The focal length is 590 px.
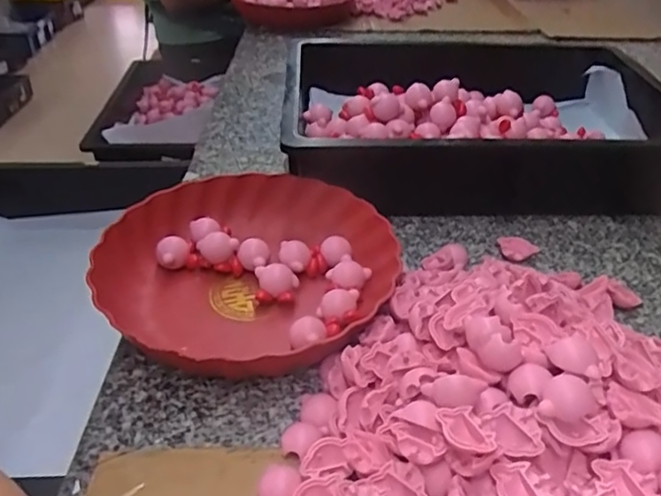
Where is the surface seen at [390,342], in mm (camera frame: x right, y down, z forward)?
(42, 65, 409)

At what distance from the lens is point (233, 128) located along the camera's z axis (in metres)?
0.742

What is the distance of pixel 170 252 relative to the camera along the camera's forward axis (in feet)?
1.661

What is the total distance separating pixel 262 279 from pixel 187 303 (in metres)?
0.067

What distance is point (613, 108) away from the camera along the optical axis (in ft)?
2.367

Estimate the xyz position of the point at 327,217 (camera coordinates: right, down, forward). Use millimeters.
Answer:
(-2, -29, 567)

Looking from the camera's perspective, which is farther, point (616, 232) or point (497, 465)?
point (616, 232)

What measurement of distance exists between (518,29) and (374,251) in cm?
75.3

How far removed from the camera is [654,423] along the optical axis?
32.6 centimetres

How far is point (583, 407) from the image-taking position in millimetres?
326

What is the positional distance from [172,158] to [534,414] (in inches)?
31.17

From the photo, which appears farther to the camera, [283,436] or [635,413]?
[283,436]

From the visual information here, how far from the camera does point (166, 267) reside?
0.511m

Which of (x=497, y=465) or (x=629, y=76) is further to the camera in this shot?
(x=629, y=76)

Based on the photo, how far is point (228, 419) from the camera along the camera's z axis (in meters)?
0.407

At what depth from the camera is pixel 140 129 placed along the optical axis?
99.4 centimetres

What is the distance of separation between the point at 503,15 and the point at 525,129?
56.8cm

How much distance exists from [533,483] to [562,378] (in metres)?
0.061

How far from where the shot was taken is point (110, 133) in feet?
3.266

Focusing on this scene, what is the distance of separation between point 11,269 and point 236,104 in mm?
478

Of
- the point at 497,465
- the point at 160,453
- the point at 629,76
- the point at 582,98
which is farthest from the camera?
the point at 582,98

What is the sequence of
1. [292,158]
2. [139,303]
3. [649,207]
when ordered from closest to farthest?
[139,303] → [292,158] → [649,207]

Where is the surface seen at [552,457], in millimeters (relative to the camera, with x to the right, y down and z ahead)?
(132, 125, 348)
